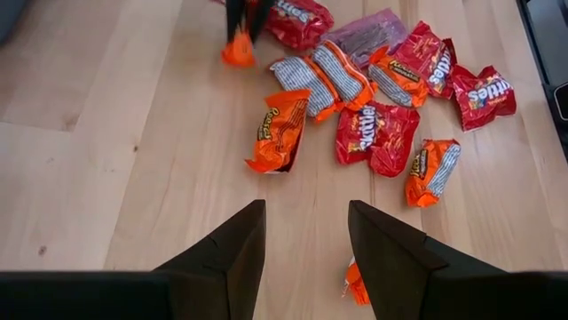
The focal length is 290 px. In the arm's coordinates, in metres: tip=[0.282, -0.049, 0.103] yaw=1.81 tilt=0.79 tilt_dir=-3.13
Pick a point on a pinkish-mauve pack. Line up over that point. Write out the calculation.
Pinkish-mauve pack: pixel (375, 31)
Where the gripper would land: (267, 249)
Error right in the image ≈ 0.110 m
Error up in the image ≈ 0.227 m
Image right, in the arm's axes = (cos(yaw), sin(yaw)) = (cos(1.81), sin(1.81)) = (-0.237, 0.972)
Image up, in the arm's axes = (-sin(yaw), cos(yaw)) = (-0.972, -0.237)
Move = error right × image right + error up × image up = 0.110 × (-0.237, 0.972) + 0.227 × (-0.972, -0.237) = (-0.247, 0.053) m
Goal = tip + move = (0.282, -0.049) + (-0.247, 0.053) = (0.035, 0.004) m
Length of the move = √((-0.247)² + 0.053²) = 0.253 m
Lined up before the move (within 0.02 m)? 0.253 ≥ 0.02, so no
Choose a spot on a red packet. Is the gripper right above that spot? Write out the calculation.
Red packet: pixel (485, 99)
Where the gripper would land: (267, 249)
Error right in the image ≈ 0.215 m
Error up in the image ≈ 0.148 m
Image right, in the arm's axes = (cos(yaw), sin(yaw)) = (cos(1.81), sin(1.81)) = (-0.237, 0.972)
Image up, in the arm's axes = (-sin(yaw), cos(yaw)) = (-0.972, -0.237)
Move = error right × image right + error up × image up = 0.215 × (-0.237, 0.972) + 0.148 × (-0.972, -0.237) = (-0.195, 0.174) m
Goal = tip + move = (0.282, -0.049) + (-0.195, 0.174) = (0.087, 0.125) m
Length of the move = √((-0.195)² + 0.174²) = 0.261 m
Lined up (within 0.02 m)? 0.261 ≥ 0.02, so no
